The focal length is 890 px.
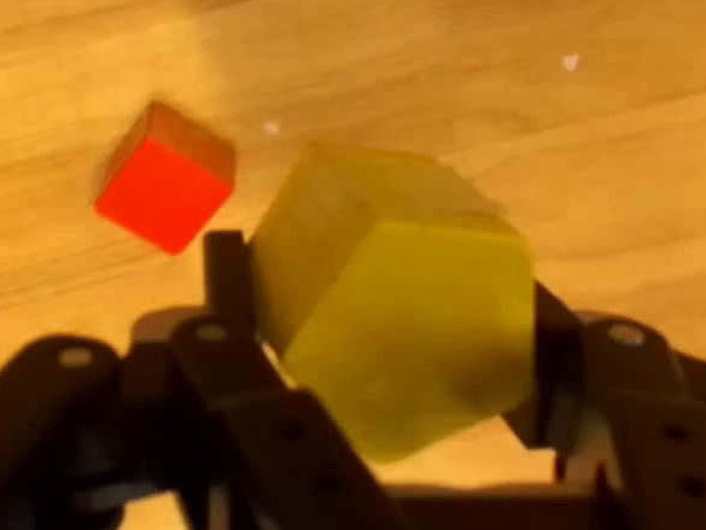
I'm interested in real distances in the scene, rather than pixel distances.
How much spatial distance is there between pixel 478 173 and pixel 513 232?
0.215 m

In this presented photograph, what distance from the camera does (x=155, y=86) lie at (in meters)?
0.311

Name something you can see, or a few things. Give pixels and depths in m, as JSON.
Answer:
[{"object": "block", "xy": [418, 325], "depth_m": 0.135}]

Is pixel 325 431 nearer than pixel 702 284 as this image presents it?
Yes

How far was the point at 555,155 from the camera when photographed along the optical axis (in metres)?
0.348

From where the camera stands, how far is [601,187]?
0.359 m

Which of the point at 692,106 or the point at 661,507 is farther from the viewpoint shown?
the point at 692,106

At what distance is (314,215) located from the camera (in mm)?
145

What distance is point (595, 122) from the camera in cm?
34.2

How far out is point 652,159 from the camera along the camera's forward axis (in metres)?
0.354

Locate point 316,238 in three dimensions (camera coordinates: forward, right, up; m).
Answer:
(0.140, -0.006, 0.004)

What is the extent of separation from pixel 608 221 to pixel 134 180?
0.187 metres

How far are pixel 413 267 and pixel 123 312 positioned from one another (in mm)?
261

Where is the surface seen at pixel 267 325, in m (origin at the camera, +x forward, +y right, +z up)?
(0.141, -0.014, -0.010)

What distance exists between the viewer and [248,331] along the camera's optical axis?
0.128 meters

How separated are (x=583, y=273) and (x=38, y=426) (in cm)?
31.2

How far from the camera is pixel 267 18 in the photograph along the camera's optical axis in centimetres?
30.1

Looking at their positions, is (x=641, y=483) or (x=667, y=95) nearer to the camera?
(x=641, y=483)
